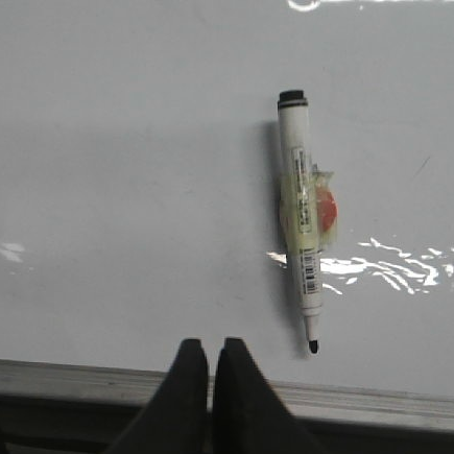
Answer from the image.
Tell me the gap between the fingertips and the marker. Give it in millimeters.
~154 millimetres.

